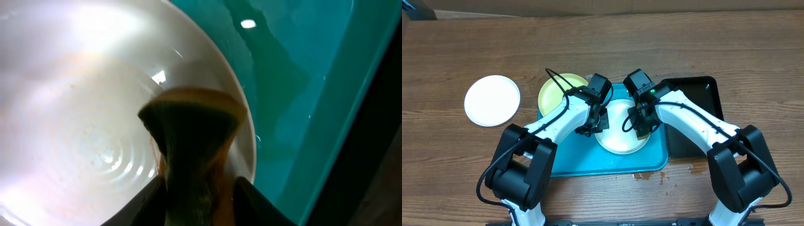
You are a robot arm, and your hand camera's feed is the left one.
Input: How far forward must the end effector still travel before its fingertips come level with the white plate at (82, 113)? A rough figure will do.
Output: 4 cm
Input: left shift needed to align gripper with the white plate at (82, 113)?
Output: Yes
